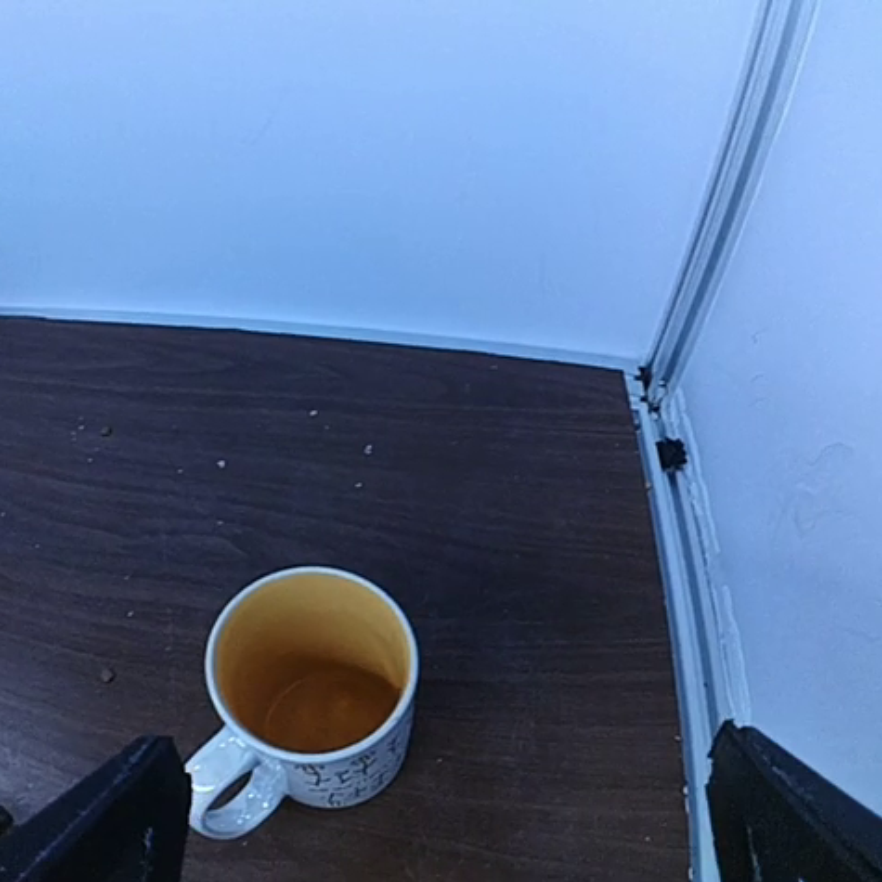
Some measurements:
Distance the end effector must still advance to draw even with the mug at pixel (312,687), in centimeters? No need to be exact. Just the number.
18
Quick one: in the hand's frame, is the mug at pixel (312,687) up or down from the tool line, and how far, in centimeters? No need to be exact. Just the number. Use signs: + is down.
17
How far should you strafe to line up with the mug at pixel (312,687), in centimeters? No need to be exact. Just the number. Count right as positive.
-7
